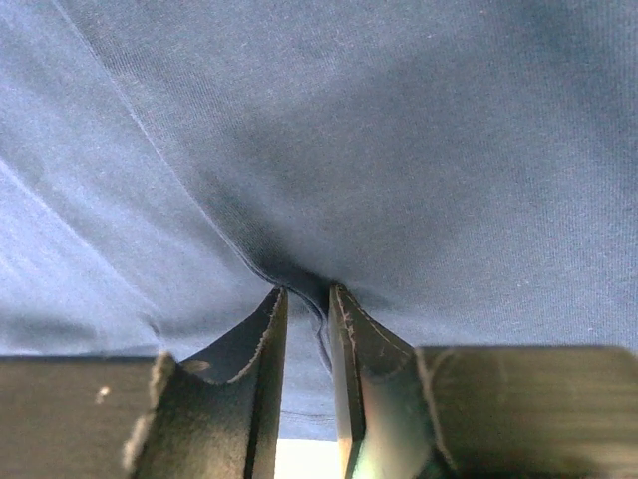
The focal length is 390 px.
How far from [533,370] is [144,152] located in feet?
0.43

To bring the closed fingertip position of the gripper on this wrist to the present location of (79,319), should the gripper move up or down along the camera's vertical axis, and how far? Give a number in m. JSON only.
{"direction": "down", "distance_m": 0.026}

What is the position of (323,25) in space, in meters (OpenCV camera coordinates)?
(0.001, -0.049, 0.089)

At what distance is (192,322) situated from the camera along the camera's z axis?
0.628ft

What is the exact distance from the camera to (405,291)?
140mm

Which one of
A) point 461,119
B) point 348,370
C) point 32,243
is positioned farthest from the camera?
point 32,243

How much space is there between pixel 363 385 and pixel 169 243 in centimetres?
13.0

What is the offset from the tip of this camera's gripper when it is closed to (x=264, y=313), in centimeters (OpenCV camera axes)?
(-1.2, 0.2, -4.0)

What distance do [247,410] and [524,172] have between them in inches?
3.54

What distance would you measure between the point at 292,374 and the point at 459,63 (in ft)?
0.53

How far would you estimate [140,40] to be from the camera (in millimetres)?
104

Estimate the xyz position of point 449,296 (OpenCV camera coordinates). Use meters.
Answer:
(0.045, 0.019, 0.136)

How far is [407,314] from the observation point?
0.15 m

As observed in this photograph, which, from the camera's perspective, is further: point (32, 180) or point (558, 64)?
point (32, 180)

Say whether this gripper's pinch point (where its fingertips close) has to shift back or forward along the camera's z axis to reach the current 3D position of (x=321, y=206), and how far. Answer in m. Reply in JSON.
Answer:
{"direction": "back", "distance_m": 0.025}

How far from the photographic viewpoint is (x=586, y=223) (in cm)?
10.5

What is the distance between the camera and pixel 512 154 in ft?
0.32

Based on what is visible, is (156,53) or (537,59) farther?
(156,53)

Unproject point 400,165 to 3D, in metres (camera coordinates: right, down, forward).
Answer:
(0.022, -0.021, 0.108)

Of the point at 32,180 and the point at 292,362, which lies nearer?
the point at 32,180

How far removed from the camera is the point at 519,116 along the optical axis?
0.301 feet

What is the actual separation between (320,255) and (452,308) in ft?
0.17

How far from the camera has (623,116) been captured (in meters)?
0.09

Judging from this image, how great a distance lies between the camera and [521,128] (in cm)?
9.3

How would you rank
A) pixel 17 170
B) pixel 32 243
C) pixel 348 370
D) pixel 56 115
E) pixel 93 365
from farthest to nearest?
pixel 32 243, pixel 17 170, pixel 56 115, pixel 348 370, pixel 93 365

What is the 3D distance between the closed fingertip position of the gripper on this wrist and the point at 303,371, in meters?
0.06

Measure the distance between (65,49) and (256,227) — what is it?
0.08 m
